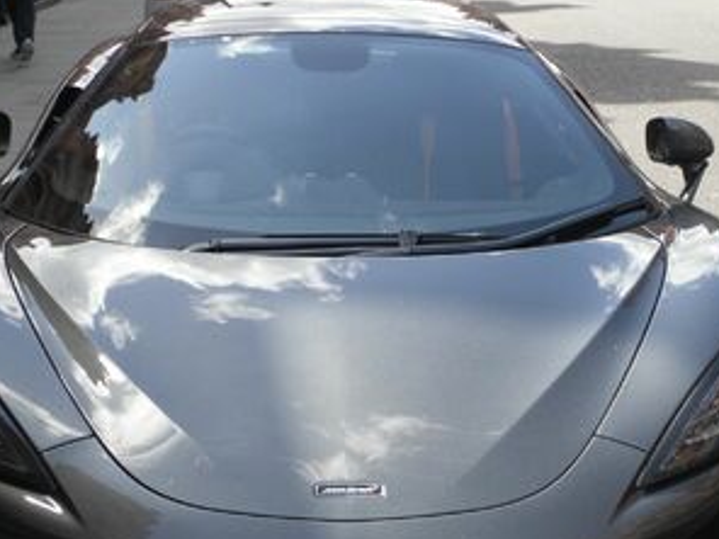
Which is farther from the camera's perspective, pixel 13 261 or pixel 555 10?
pixel 555 10

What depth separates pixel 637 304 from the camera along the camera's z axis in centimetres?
311

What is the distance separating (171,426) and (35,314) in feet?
1.69

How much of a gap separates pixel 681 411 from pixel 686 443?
70 millimetres

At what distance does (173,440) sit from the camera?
266cm

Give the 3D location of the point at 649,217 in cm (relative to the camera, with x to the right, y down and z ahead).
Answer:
(70, -13, 362)

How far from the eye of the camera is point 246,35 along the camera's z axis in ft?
13.9

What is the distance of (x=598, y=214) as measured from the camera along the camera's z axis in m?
3.58

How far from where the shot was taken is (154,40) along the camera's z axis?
4324mm

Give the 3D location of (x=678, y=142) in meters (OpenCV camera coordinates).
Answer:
(0.88, -0.35, 4.11)

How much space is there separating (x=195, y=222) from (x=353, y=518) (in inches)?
45.7

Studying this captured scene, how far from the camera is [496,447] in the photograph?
2.66m

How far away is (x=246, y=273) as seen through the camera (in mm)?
3204

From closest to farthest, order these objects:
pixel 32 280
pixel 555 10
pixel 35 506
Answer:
1. pixel 35 506
2. pixel 32 280
3. pixel 555 10

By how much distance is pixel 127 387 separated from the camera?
2.80m

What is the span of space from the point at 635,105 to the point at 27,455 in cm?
855

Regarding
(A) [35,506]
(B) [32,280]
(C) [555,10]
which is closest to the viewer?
(A) [35,506]

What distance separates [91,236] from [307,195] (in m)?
0.52

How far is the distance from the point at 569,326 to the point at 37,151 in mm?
1692

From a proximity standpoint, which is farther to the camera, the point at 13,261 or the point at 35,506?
the point at 13,261

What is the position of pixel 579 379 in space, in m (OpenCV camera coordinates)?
(0.42, 0.21, 2.85)

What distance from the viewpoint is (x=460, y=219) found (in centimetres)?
353

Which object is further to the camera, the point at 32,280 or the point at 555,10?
the point at 555,10
